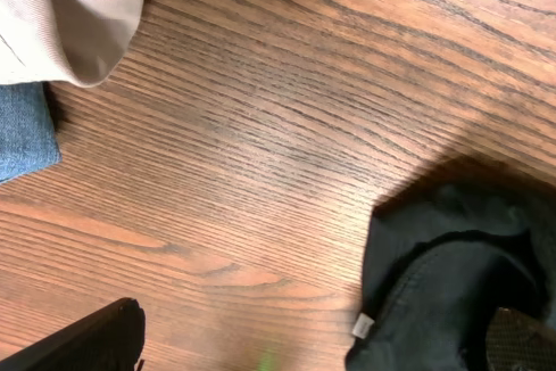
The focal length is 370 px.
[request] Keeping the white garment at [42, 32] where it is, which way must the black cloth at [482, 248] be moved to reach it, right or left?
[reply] Left.
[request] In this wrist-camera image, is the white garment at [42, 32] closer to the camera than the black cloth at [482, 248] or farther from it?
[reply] Closer.
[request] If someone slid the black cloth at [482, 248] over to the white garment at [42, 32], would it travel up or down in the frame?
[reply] Up.
